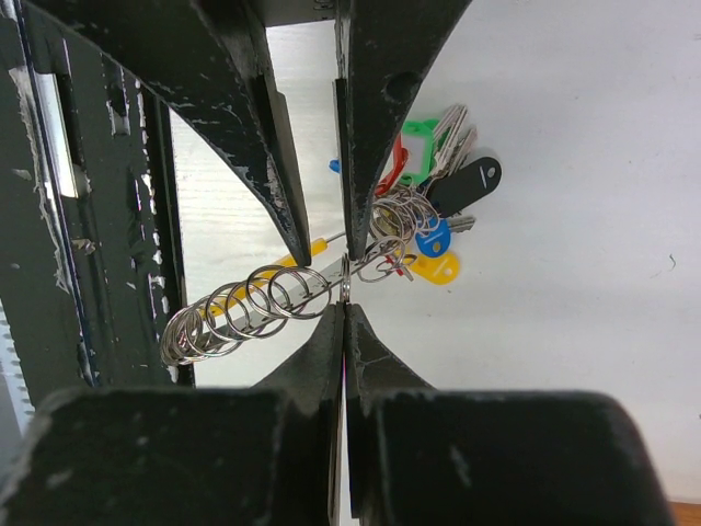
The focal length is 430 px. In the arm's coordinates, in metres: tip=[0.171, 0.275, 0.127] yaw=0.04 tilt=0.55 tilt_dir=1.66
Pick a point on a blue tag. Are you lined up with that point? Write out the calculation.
Blue tag: at (434, 243)
Spot straight below the gripper: (352, 227)
Gap right in the picture ≈ 0.049 m
Gap up in the picture ≈ -0.007 m
Picture right, in the arm's axes = (cos(yaw), sin(yaw)) = (cos(0.04), sin(0.04)) = (0.999, 0.040)
Picture up, in the arm's axes = (-sin(yaw), cos(yaw)) = (-0.040, 0.999)
Move = gap right · picture right + gap up · picture up = 0.049 · (0.999, 0.040) + (-0.007) · (-0.040, 0.999) = (0.049, -0.005) m
New position = tip + move = (0.171, 0.275) + (0.049, -0.005) = (0.220, 0.270) m
Distance to move = √(0.049² + (-0.005)²) = 0.049 m
Lined up (within 0.02 m)? 0.049 ≥ 0.02, so no
